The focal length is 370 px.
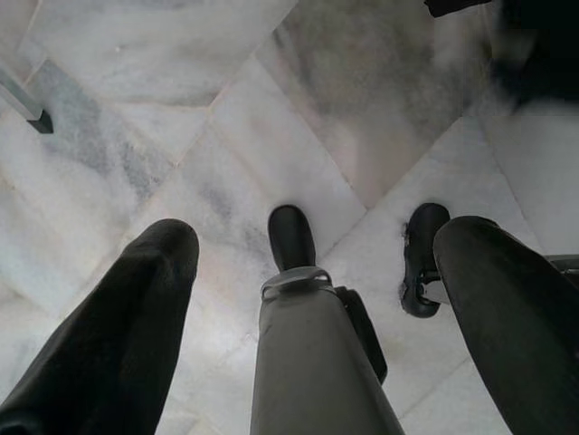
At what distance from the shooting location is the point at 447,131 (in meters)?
0.579

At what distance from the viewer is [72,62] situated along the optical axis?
0.568 metres

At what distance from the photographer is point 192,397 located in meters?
0.658

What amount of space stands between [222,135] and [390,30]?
304 mm

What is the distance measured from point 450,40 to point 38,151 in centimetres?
67.8

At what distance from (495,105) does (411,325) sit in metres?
0.382

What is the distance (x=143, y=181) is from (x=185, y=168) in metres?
0.074

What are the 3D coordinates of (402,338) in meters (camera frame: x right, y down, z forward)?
(0.182, 0.206, 0.634)

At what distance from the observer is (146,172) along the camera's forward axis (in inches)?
23.53

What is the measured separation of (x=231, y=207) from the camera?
605 millimetres

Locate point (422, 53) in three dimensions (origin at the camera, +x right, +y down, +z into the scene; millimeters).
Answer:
(193, -254, 559)

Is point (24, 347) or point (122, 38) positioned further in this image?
point (24, 347)

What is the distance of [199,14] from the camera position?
554mm

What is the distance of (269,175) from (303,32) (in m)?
0.224

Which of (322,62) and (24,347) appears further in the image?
(24,347)

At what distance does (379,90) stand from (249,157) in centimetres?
22.9

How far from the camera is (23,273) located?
0.630 m

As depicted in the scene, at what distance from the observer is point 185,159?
1.945 feet

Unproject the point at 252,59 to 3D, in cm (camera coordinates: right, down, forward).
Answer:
(-6.7, -24.7, 56.5)

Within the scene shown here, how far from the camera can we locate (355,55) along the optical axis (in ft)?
1.843

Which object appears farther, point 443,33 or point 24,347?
point 24,347
